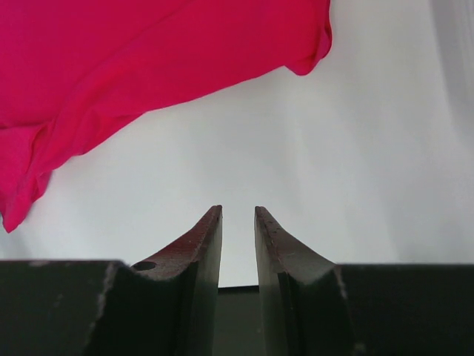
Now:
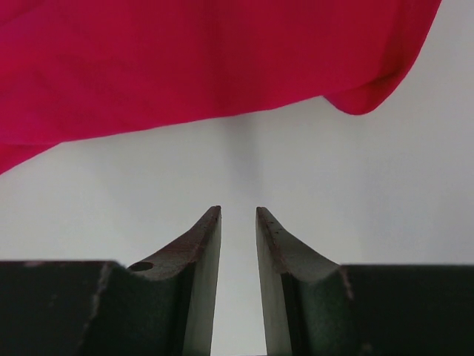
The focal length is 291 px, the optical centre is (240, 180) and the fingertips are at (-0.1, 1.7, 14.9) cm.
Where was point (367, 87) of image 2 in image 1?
[307, 57]
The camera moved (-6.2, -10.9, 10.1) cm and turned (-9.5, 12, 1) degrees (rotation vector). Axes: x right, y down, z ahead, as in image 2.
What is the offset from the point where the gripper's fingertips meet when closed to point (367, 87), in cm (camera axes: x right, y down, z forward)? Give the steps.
Match in image 1: (307, 57)
Lens distortion: small
With the camera's turn undone = (307, 57) rotated by (9.5, -12, -1) degrees = (245, -1)
Disparity in x = 245 - 367 = -122 px
Pixels from centre = 245 - 240 = 5 px
Depth = (focal length * move right - pixels from centre * move ahead) / disparity = (291 * (-6.2) - 5 * 10.1) / (-122) = (-1804.2 - 50.5) / (-122) = -1854.7 / (-122) = 15.2 cm
Right of the camera = (x - centre x) * depth / focal length = (367 - 240) * 15.2 / 291 = 6.6 cm
Down from the camera = (y - centre y) * depth / focal length = (87 - 180) * 15.2 / 291 = -4.9 cm
From the fingertips = (right, down, depth) - fingertips = (6.6, -4.9, 15.2) - (-0.1, 1.7, 14.9) = (6.7, -6.6, 0.3) cm
Would the fingertips close on that exact spot? no
